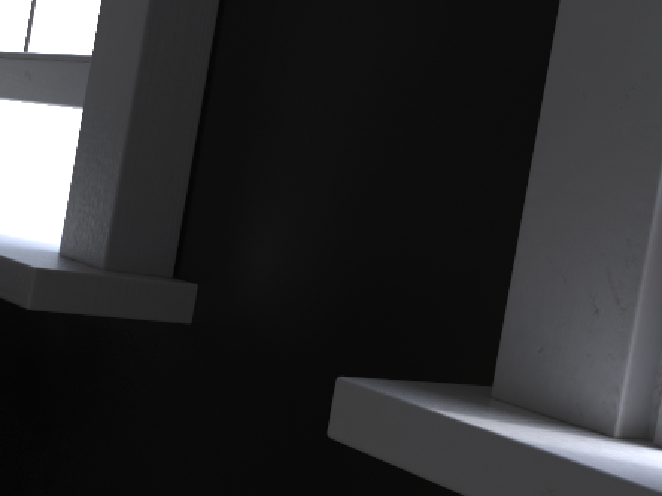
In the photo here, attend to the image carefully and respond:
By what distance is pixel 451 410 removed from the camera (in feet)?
4.28

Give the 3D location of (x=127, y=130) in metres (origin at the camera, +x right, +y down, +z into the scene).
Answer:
(-0.34, -0.20, 2.18)

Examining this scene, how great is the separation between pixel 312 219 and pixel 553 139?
629 mm

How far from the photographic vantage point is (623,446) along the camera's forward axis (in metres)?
1.27

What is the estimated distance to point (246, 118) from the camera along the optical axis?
215cm

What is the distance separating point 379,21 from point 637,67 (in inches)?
25.0

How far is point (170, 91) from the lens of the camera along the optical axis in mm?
2218

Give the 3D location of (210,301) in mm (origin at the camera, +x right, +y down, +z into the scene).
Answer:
(-198, 88, 2177)

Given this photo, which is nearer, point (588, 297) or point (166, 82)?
point (588, 297)

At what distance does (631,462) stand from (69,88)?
5.45ft

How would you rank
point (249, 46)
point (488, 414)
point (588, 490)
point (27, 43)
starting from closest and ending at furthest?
point (588, 490) → point (488, 414) → point (249, 46) → point (27, 43)

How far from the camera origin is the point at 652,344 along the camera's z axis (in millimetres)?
1322

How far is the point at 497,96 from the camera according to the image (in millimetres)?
1692

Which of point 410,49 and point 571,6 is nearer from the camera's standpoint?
point 571,6

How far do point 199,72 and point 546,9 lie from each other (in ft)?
2.57

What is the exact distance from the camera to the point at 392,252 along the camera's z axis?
182cm

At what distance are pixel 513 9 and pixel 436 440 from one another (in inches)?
25.6

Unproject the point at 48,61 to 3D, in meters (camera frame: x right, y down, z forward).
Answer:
(-0.57, -0.38, 2.65)

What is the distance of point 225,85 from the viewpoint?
2.22 m

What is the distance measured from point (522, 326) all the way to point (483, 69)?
43 centimetres

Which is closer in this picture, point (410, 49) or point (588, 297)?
point (588, 297)

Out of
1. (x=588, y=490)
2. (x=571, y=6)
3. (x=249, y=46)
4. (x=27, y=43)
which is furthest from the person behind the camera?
(x=27, y=43)

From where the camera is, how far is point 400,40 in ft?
6.10
